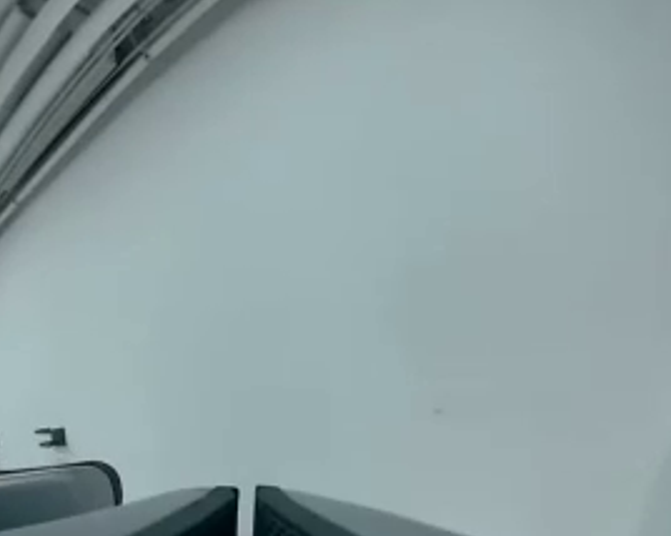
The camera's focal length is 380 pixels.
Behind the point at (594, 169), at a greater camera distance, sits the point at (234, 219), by 14.4 inches.
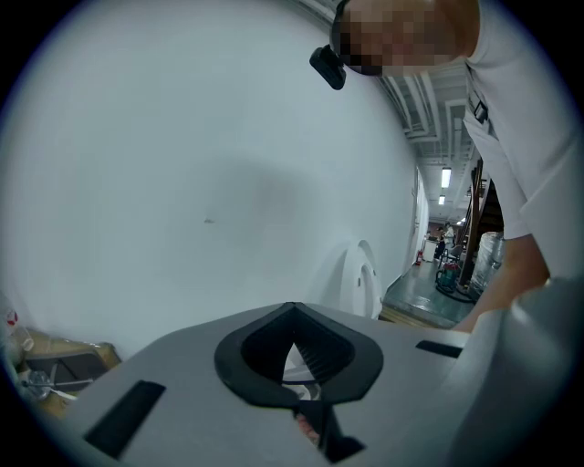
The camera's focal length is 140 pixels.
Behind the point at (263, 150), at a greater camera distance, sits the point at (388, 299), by 42.1 inches.
